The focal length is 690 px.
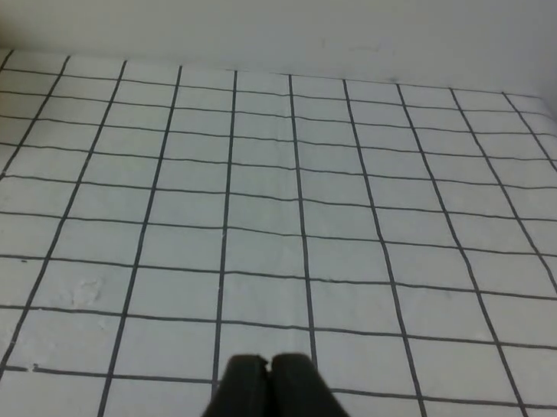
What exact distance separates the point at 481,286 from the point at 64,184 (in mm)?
254

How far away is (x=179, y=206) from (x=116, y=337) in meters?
0.116

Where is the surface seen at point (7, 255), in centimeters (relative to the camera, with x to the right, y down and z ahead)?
(-14.5, 2.5, 36.2)

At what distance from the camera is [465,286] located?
39.5cm

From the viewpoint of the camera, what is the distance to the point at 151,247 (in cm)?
38.5

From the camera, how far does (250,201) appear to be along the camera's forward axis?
0.436 meters

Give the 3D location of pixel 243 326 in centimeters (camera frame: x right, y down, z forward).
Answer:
(-1.8, 5.9, 34.4)

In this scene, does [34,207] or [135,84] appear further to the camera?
[135,84]

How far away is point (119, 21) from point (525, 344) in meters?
0.404

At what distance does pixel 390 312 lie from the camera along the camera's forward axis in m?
0.368

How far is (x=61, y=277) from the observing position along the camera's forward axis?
35.4cm

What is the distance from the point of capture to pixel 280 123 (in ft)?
1.727

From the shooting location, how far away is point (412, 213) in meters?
0.449

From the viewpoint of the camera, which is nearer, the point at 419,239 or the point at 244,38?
the point at 419,239

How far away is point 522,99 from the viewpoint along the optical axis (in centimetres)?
61.5

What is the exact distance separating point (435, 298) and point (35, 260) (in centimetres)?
21.6

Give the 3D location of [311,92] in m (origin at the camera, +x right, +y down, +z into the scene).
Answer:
(0.027, -0.095, 0.577)

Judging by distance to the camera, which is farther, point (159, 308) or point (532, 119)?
point (532, 119)

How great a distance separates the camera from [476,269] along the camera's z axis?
16.08 inches

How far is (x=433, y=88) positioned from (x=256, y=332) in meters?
0.346

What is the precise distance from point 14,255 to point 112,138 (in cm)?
13.9
